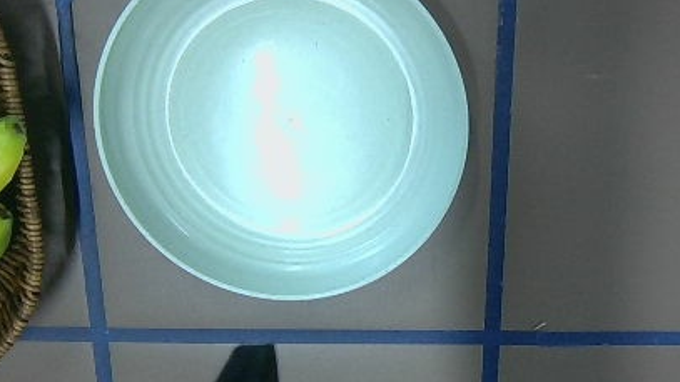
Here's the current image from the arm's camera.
> quick check: the plate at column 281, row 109 left or right of the tool tip
Answer in a sentence.
To center on the plate, the arm must translate left.
> How far ahead of the fingertips, along the gripper's axis, is the plate? Round it. Answer in a sentence.
Only counting the approach direction, the plate is forward of the fingertip plane by 0.28 m.
